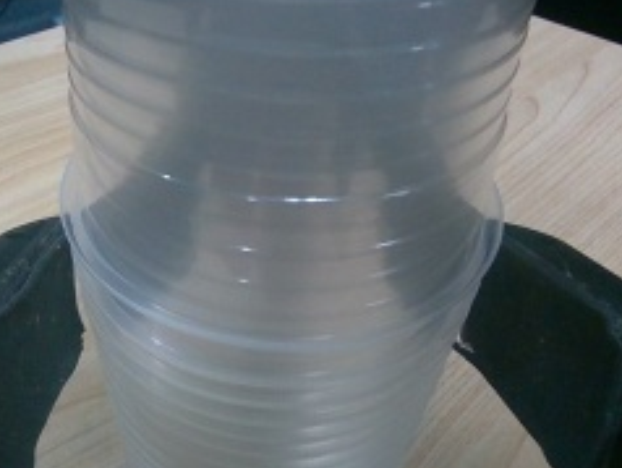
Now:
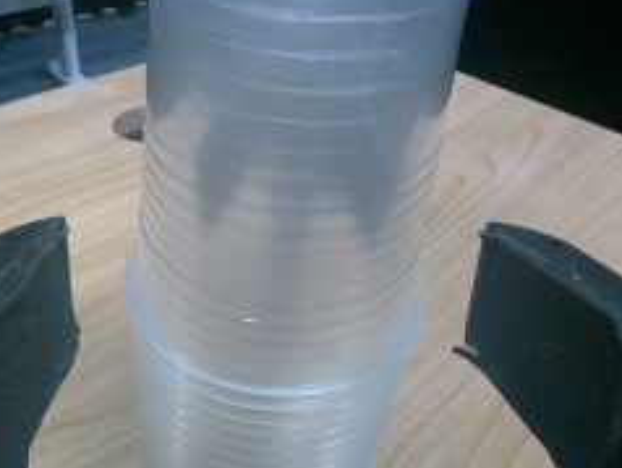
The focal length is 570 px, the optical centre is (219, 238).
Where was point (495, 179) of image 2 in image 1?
[538, 119]
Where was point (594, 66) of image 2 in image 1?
out of view
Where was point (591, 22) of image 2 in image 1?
out of view
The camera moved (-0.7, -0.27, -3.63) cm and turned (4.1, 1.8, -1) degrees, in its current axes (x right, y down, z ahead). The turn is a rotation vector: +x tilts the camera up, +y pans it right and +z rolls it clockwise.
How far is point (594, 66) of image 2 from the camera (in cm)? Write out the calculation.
In image 1: out of view, so can't triangulate
Estimated depth ≈ 82.4 cm
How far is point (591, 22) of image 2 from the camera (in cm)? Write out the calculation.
In image 1: out of view, so can't triangulate
Estimated depth ≈ 81.0 cm
